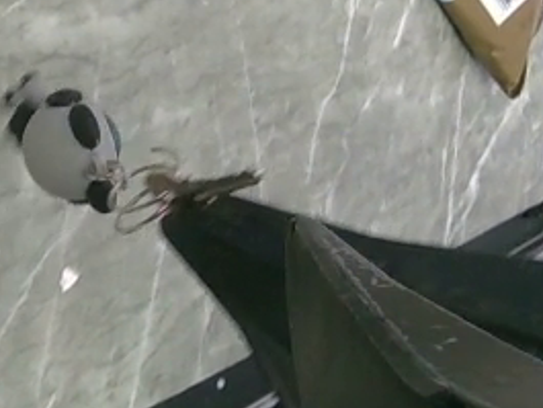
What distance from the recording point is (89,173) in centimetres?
19.1

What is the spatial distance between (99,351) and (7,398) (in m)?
0.04

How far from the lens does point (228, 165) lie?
384 mm

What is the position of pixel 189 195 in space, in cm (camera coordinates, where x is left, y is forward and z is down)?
(1.8, 17.2, -0.2)

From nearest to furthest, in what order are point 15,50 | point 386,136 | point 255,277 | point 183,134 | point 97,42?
point 255,277, point 15,50, point 97,42, point 183,134, point 386,136

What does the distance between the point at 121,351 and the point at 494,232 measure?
1.071ft

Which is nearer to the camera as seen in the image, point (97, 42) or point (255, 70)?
point (97, 42)

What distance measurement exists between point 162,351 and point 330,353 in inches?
10.52

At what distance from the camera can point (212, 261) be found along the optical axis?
16.7 centimetres

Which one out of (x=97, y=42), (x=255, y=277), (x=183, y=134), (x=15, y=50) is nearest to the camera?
(x=255, y=277)

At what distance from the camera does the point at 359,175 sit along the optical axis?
1.512ft

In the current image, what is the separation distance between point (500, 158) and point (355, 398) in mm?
503

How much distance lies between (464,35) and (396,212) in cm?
11.8

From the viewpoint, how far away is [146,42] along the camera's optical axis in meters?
0.34

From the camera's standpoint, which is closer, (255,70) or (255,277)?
(255,277)

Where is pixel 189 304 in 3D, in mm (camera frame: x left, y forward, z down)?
(39, 379, 46)

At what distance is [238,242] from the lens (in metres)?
0.16

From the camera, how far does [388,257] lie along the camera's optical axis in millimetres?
160

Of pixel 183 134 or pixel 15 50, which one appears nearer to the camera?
pixel 15 50

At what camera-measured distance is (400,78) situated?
1.571ft

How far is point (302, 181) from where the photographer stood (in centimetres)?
42.6

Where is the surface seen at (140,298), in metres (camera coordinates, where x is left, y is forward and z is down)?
(0.058, 0.356, 0.041)
